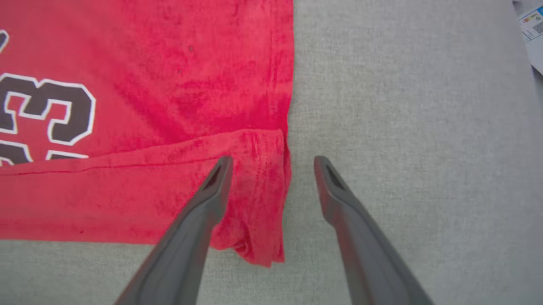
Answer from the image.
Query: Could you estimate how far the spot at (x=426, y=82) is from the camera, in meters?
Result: 0.163 m
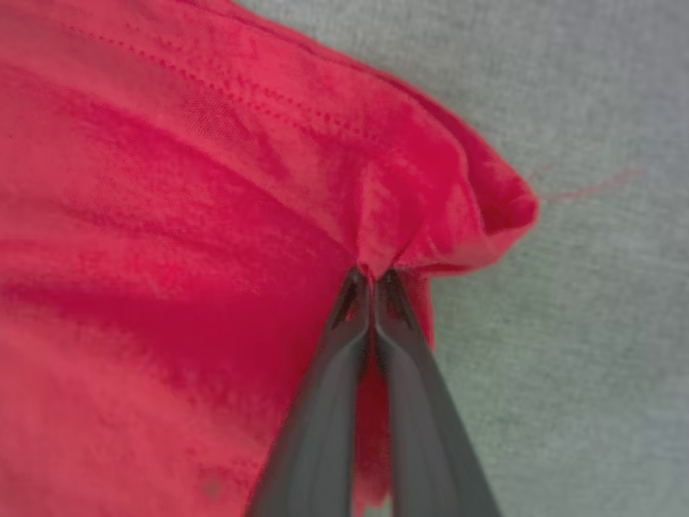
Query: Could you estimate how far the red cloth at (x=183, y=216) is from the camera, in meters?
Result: 0.102 m
